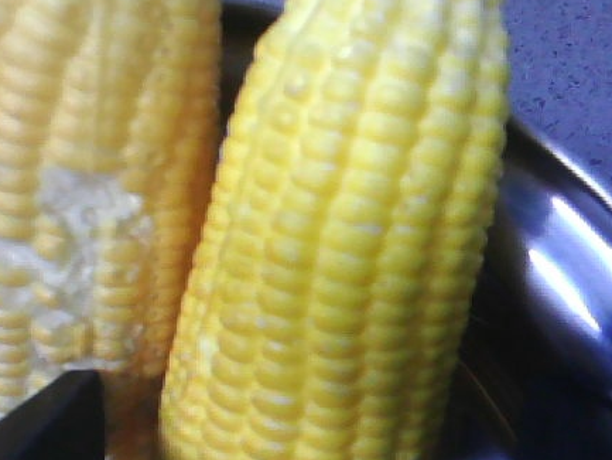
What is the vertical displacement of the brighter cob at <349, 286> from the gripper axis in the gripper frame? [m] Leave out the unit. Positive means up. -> 0.03
